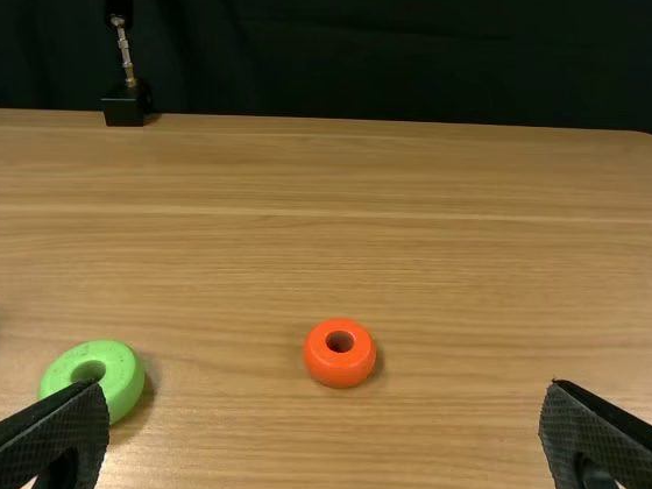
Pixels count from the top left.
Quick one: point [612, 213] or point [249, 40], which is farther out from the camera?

point [249, 40]

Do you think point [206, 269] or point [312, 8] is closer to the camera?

point [206, 269]

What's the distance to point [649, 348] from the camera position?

0.304 meters

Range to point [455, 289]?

0.343 meters

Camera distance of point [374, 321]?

0.312 meters

